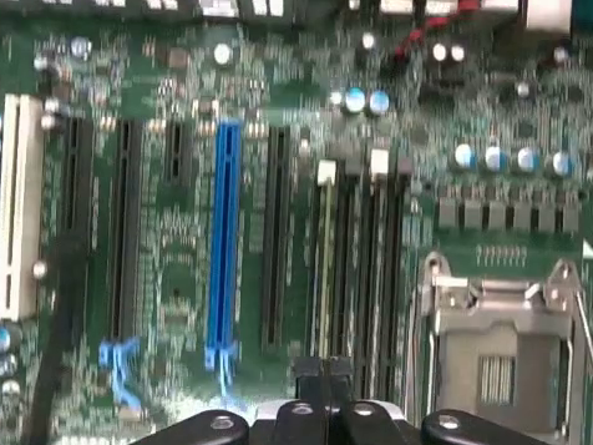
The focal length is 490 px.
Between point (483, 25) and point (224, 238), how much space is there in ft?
0.441

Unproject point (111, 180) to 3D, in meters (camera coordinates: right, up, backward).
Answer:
(-0.076, 0.018, -0.203)

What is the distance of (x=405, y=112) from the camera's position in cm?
20.6

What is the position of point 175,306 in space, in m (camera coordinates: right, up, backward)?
(-0.050, -0.035, -0.203)

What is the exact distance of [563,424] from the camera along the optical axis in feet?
0.667

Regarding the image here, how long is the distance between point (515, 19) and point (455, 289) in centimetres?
10.8

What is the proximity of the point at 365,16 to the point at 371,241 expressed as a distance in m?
0.093

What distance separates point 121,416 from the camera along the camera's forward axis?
0.202 m

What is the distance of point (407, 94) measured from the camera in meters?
0.206

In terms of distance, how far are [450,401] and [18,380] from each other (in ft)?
0.591

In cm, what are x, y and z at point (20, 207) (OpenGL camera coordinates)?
(-10.7, 0.6, -18.9)

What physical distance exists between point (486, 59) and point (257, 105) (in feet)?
0.326

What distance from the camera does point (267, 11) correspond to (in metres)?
0.192

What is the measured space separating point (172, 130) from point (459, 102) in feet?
0.391

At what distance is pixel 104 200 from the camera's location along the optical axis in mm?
203

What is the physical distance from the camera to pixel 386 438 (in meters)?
0.096

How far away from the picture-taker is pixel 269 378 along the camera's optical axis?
0.670 ft

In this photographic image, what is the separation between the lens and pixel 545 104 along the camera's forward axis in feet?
0.682
